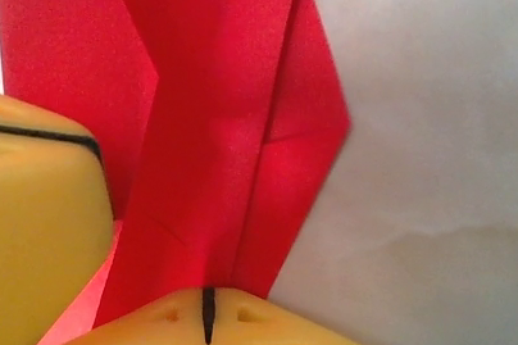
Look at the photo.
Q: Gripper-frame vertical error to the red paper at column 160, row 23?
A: up 0.050 m
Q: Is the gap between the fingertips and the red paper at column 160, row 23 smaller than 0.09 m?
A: yes
